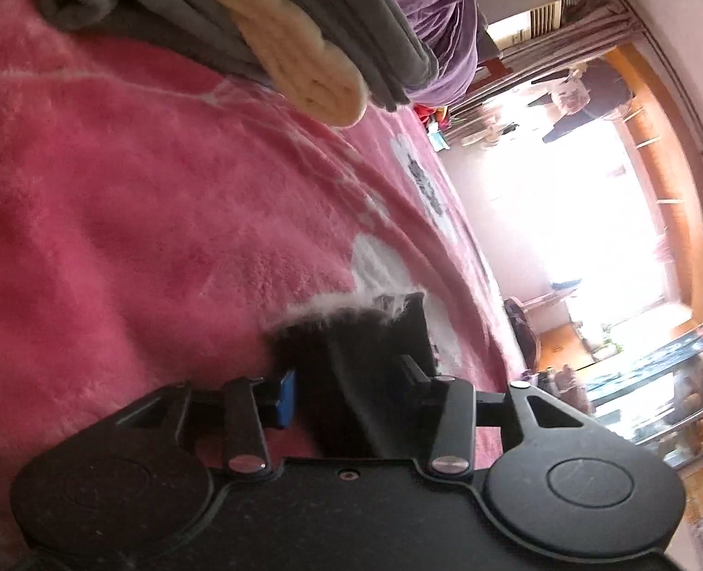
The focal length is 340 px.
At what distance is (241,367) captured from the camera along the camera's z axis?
13.5 centimetres

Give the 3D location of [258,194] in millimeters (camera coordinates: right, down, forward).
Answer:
(-55, -53, 192)

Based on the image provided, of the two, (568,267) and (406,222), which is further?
(568,267)

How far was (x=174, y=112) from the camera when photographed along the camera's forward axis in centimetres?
15.0

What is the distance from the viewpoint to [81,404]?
7.4cm

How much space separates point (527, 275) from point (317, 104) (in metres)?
3.547

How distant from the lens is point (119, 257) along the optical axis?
10.1 cm

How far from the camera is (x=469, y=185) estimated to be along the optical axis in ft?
10.746

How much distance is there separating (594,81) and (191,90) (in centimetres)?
304.8

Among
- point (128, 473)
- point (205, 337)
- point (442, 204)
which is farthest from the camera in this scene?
point (442, 204)

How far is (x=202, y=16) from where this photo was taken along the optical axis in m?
0.143

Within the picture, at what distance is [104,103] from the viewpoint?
0.357 ft

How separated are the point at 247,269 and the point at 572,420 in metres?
0.148

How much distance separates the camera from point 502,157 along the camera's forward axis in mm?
3061

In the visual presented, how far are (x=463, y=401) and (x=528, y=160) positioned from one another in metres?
3.615

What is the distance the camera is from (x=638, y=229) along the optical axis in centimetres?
260.8

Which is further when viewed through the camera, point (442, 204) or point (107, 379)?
point (442, 204)

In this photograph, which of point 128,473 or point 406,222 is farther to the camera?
point 406,222

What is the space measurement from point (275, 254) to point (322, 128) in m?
0.168

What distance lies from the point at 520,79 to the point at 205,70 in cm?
242.2

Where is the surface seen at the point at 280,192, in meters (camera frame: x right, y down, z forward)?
(-0.045, -0.060, 0.213)

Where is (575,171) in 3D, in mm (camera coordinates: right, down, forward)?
(2263, -1153, 2779)

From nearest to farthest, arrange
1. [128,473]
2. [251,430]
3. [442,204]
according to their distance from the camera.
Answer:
[128,473]
[251,430]
[442,204]
